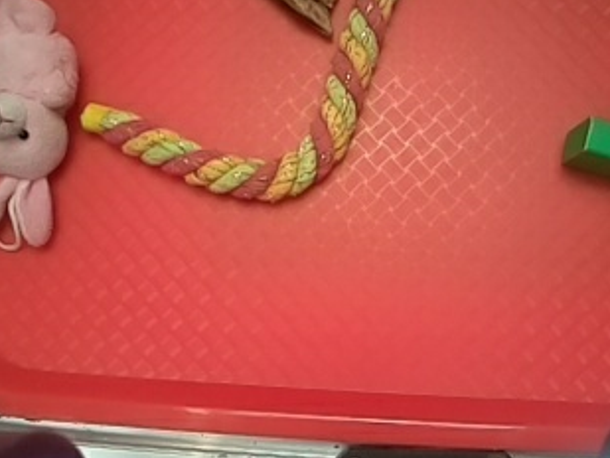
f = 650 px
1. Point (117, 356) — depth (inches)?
11
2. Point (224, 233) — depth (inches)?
11
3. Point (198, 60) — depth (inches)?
12
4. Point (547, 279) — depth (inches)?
11
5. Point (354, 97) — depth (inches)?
11
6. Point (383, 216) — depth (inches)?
11
